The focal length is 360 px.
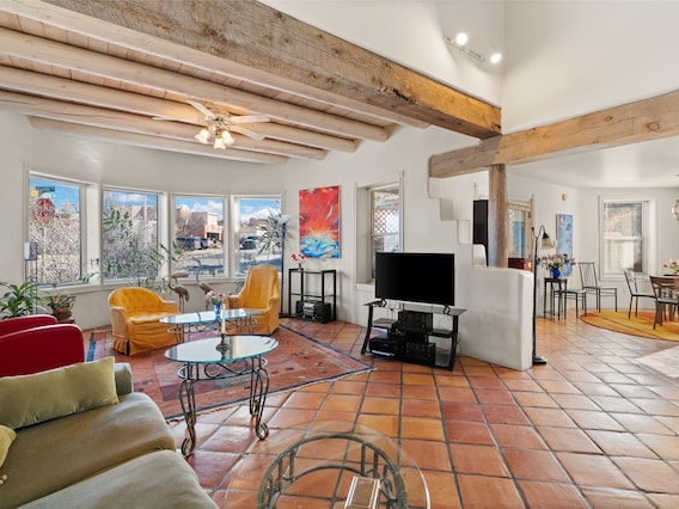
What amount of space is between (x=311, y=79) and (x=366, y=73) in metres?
0.42

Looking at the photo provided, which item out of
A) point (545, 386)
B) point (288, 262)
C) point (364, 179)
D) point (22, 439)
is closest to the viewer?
point (22, 439)

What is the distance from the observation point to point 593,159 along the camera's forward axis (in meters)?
4.96

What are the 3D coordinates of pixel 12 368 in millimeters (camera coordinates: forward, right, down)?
(2558, -2240, 784)

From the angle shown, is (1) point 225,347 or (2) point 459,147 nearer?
(1) point 225,347

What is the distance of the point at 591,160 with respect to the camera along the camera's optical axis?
503 centimetres

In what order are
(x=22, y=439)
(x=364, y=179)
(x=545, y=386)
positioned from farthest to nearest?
(x=364, y=179) → (x=545, y=386) → (x=22, y=439)

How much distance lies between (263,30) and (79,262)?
16.4ft

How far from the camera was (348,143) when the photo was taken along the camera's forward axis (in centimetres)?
556

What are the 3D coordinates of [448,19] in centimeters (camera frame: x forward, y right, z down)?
(315, 98, -210)

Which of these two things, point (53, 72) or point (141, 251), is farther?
point (141, 251)

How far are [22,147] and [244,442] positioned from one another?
4740 millimetres

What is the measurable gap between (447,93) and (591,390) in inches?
117

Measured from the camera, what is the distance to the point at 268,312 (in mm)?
5137

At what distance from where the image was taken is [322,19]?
95.4 inches

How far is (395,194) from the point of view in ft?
17.9

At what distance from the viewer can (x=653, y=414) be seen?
2.64 m

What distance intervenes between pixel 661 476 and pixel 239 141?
549 cm

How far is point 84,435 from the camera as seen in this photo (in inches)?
67.3

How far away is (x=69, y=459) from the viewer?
1.54 m

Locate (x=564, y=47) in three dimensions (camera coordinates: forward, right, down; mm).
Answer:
(3195, 2079, -1911)

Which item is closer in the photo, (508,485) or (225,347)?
(508,485)

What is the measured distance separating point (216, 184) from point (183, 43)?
4.87m
